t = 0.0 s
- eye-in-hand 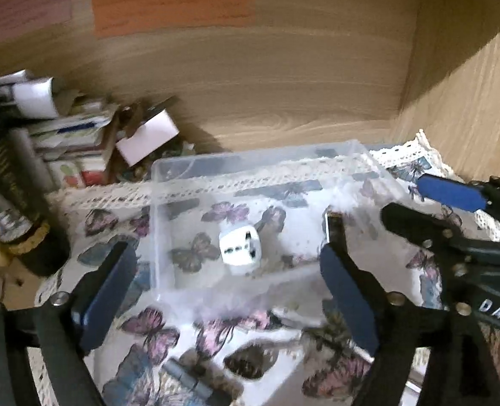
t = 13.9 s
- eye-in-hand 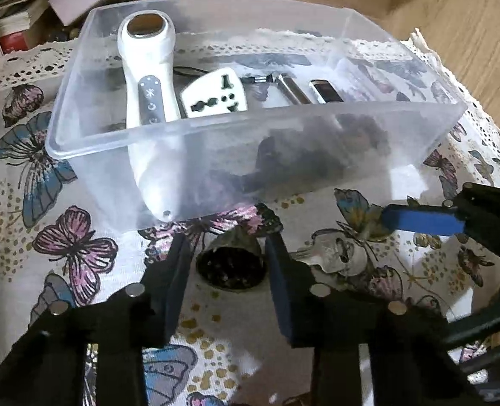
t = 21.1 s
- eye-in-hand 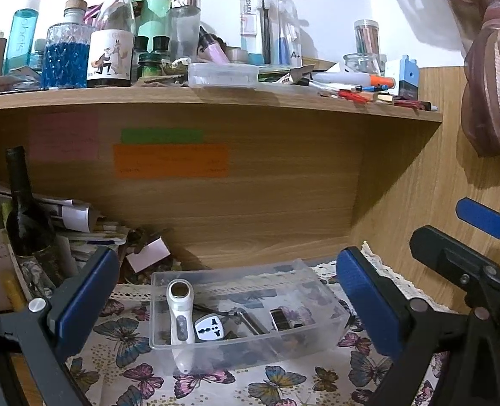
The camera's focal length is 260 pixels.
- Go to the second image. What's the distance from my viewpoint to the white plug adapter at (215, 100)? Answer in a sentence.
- The camera is 14.6 cm from the white plug adapter at (215, 100).
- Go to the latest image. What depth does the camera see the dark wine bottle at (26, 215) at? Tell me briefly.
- About 23.7 cm.
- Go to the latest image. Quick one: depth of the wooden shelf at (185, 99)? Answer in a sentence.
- The wooden shelf at (185, 99) sits about 22.1 cm away.
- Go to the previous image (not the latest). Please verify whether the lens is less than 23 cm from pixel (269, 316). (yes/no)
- yes
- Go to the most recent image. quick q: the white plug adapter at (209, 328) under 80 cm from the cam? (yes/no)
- yes
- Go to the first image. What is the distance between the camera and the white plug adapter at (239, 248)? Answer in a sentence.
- It's 24.4 cm away.
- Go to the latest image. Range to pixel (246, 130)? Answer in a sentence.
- The camera is 46.9 cm from pixel (246, 130).
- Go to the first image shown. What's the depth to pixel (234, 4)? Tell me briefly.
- Maybe 26.0 cm.
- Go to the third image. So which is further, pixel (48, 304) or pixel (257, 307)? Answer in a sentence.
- Pixel (257, 307), it's more distant.
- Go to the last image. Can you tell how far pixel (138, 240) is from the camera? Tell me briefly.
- Depth: 40.6 cm.
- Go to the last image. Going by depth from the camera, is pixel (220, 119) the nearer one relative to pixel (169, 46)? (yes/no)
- no
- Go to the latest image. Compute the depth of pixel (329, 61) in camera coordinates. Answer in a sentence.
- Pixel (329, 61) sits about 48.9 cm away.
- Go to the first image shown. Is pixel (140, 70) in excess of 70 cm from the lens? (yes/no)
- no
